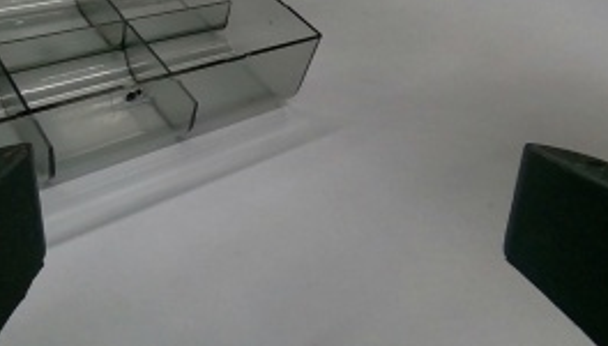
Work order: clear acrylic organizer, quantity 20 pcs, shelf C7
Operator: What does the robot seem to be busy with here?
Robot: Unclear; perhaps approaching a clear organizer
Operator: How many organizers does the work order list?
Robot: 20 pcs
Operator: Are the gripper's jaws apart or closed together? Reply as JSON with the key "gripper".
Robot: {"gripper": "apart"}
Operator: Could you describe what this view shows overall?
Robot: A clear plastic organizer with several compartments sits at the upper left on a plain, pale surface. Two dark gripper fingers come in from the left and right edges, and the space between them is empty.
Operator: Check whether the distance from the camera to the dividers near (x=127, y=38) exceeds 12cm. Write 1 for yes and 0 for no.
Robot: 1
